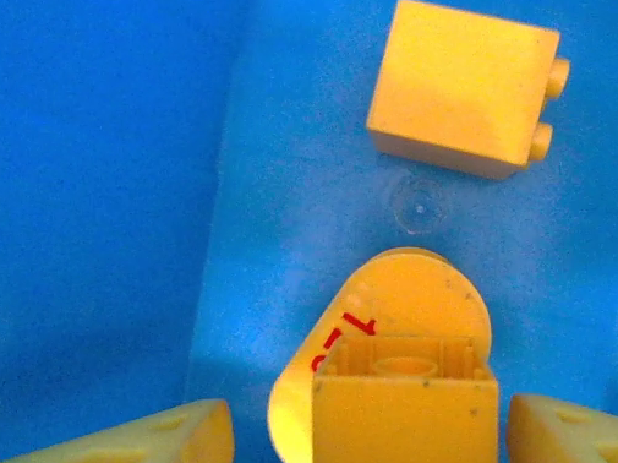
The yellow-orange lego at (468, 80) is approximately 38mm in width.
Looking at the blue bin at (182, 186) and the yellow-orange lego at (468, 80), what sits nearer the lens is the yellow-orange lego.
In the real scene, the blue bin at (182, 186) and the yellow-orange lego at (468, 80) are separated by 80mm, point to point.
